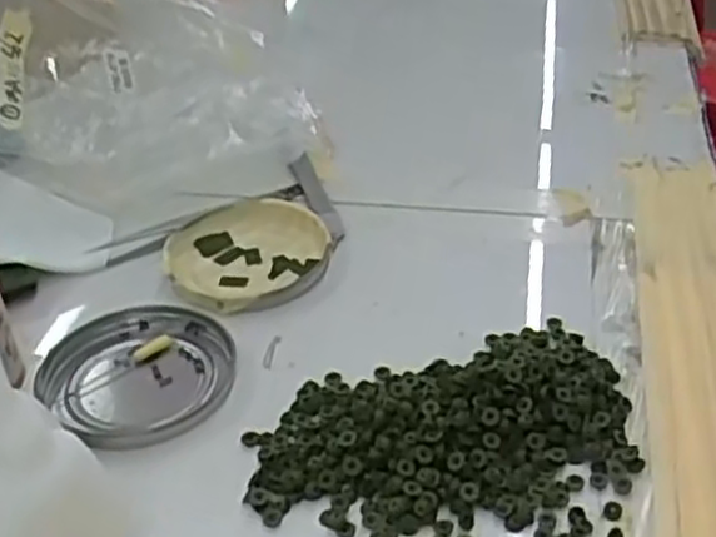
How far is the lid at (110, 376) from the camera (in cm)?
40.5
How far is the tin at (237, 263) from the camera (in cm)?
46.9
